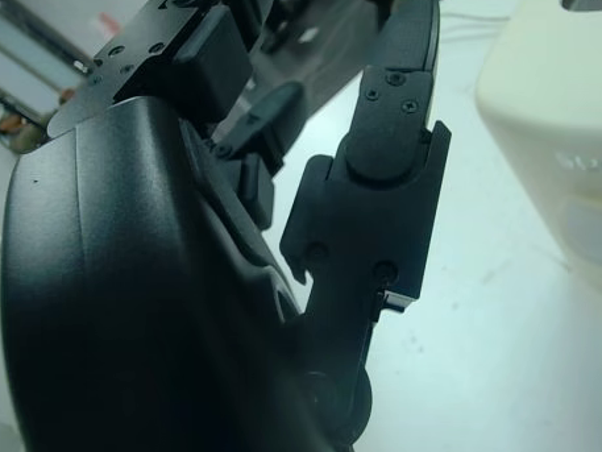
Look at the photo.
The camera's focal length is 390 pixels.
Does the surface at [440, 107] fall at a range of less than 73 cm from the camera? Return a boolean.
true
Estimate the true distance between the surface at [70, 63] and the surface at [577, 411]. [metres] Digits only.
4.263
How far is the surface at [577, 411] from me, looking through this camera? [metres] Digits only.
0.199
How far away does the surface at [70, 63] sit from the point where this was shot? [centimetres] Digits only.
347.8
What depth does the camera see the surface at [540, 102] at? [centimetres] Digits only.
12.3
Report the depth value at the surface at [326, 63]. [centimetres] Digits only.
234.8
